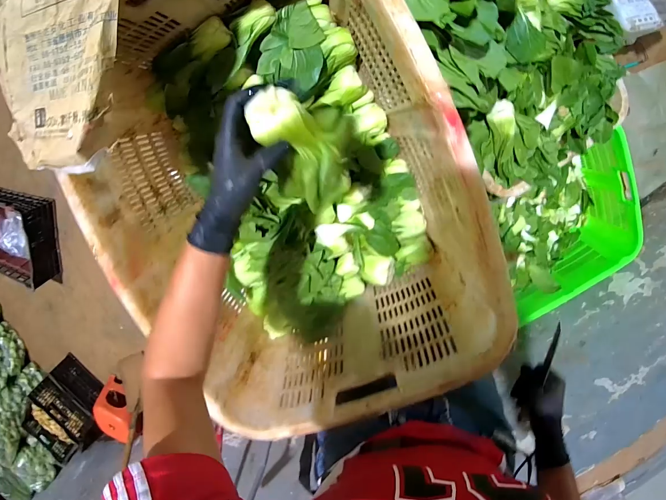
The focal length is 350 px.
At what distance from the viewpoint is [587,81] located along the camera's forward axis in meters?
0.56

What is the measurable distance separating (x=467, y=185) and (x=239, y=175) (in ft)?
0.75

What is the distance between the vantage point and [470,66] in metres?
0.40

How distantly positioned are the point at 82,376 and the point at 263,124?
2137 millimetres

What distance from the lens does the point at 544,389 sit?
38.4 cm

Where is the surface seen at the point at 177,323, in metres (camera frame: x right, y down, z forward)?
(-0.160, 0.076, 0.332)

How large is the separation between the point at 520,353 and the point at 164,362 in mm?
1040

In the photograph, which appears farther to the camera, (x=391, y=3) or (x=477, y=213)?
(x=477, y=213)

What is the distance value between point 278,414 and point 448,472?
359 mm

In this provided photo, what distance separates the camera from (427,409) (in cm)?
43.6

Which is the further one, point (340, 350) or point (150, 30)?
point (340, 350)

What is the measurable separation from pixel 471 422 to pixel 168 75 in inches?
29.50

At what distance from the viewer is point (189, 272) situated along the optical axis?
13.21 inches

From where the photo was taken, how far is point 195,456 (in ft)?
0.74

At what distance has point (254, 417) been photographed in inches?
21.13

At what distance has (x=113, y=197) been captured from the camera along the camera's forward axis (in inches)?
17.66

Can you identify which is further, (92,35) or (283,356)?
(283,356)

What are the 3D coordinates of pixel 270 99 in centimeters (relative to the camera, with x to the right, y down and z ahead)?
(-5.3, -12.7, 27.5)

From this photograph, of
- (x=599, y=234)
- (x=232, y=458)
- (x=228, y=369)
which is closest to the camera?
(x=228, y=369)

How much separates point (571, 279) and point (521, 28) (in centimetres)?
87.2

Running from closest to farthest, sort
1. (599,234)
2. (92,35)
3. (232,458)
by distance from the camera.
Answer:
(92,35) → (599,234) → (232,458)

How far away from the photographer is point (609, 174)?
0.88m

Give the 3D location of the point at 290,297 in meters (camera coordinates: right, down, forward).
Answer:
(-0.081, 0.090, 0.667)
